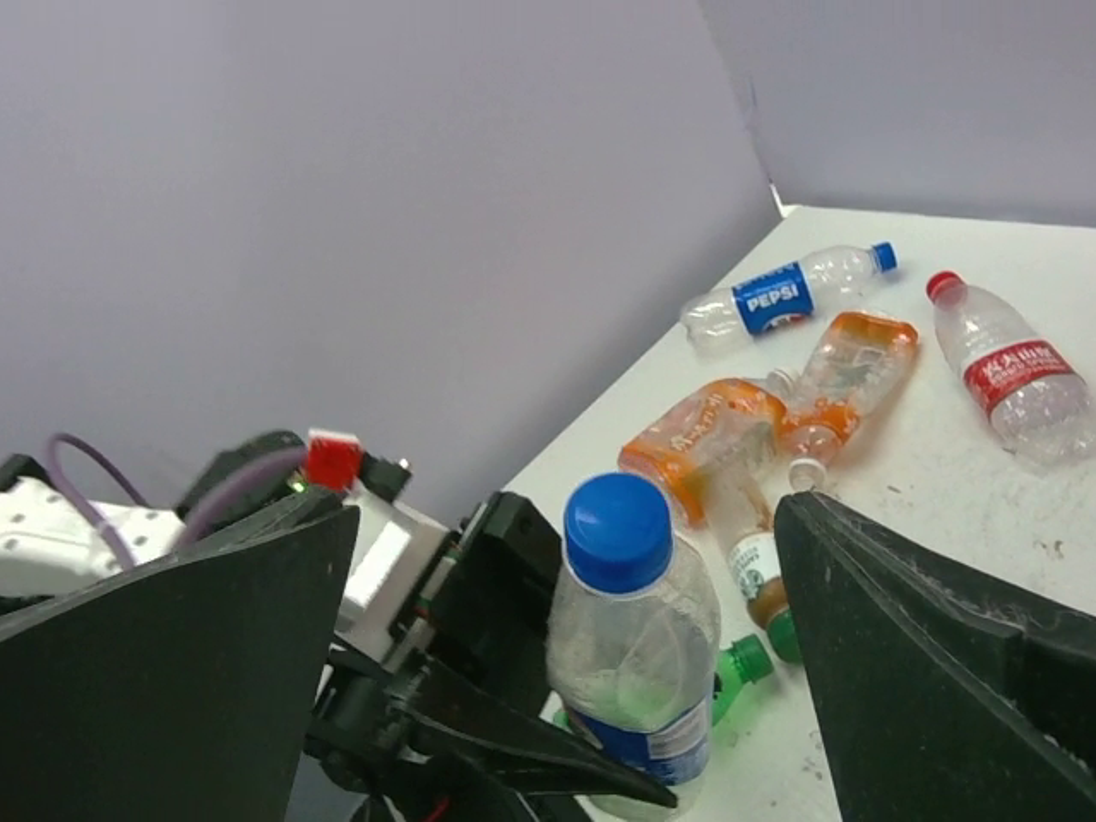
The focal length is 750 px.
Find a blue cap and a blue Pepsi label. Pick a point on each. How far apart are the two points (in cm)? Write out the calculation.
Blue cap: at (615, 521), depth ≈ 20.1 cm
Blue Pepsi label: at (771, 298), depth ≈ 80.1 cm
Difference across the image ≈ 24.9 cm
Depth difference = 80.1 − 20.1 = 60.0 cm
Distance = √(difference across the image² + depth difference²) = √(24.9² + 60.0²) = 65.0 cm
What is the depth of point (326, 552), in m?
0.14
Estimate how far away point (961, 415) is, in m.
0.63
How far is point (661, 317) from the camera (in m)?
0.99
